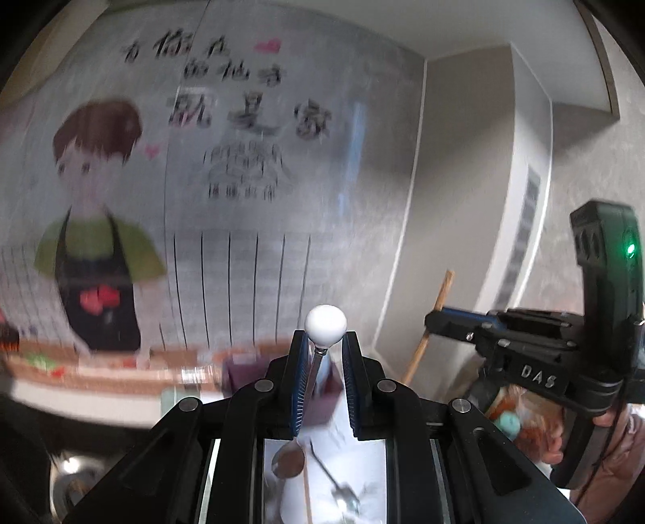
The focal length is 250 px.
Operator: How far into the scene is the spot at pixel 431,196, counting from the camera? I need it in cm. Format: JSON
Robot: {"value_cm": 38.1}
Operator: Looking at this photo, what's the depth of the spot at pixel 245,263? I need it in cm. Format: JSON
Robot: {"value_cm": 35.5}
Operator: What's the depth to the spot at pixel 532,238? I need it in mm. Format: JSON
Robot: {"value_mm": 325}
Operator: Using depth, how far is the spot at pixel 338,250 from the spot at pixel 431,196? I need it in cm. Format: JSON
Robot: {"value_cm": 18.6}
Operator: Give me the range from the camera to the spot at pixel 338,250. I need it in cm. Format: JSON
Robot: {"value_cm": 41.2}
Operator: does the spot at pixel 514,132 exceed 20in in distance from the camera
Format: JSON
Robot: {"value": false}
